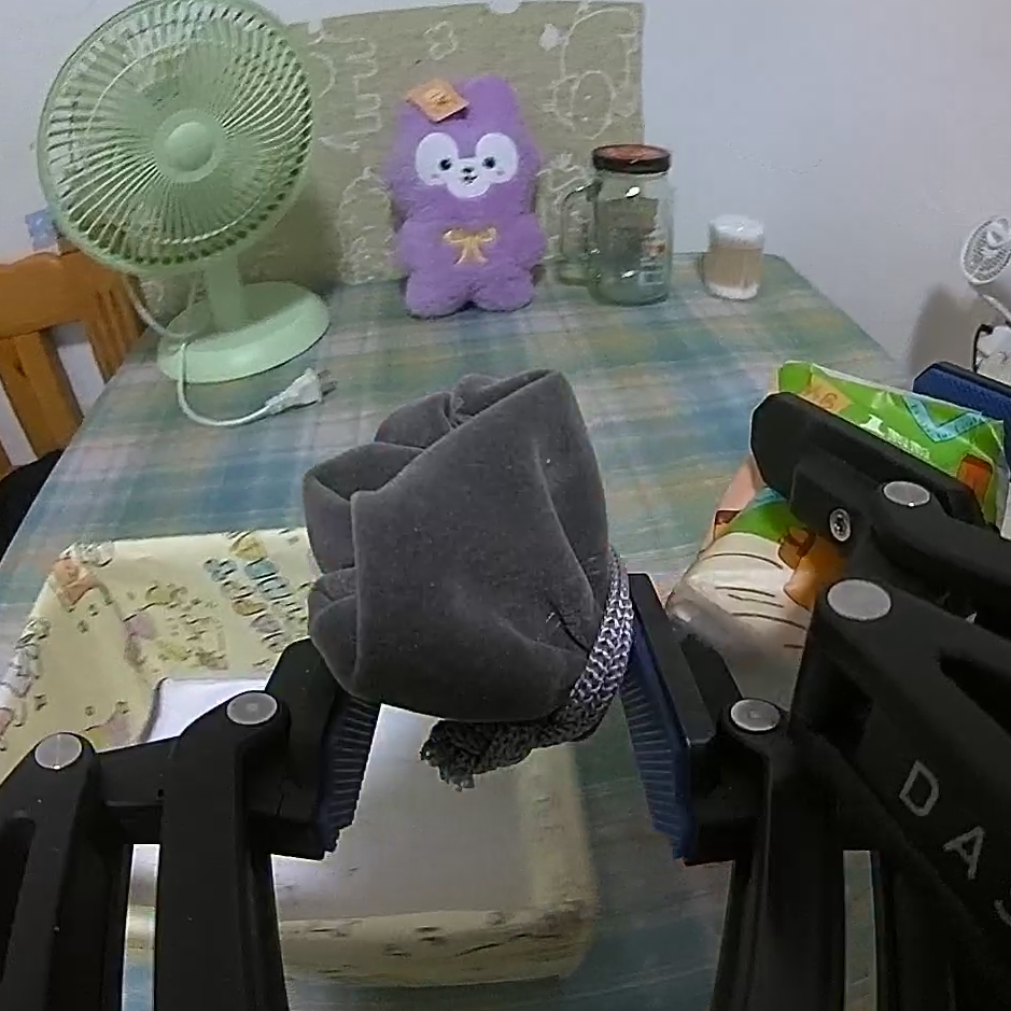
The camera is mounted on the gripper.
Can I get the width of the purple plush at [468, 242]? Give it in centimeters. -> 12.7 cm, roughly.
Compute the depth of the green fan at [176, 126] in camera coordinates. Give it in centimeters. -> I'd estimate 38.6 cm.
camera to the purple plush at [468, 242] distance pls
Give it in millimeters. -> About 572 mm from the camera.
